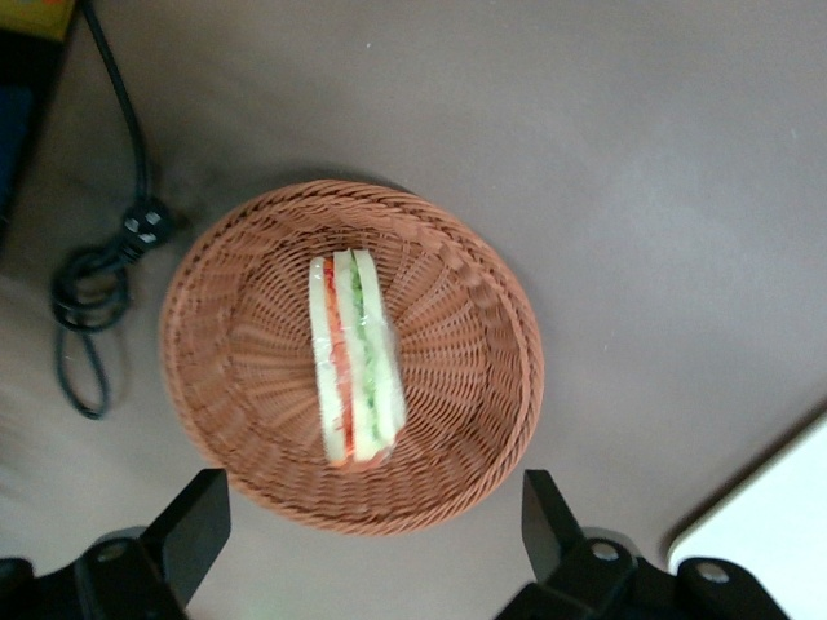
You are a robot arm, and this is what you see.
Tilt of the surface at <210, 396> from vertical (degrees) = 33
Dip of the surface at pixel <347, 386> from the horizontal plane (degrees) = 41
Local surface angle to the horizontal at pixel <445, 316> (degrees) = 13
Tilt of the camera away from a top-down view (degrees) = 20
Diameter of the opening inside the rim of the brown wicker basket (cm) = 27
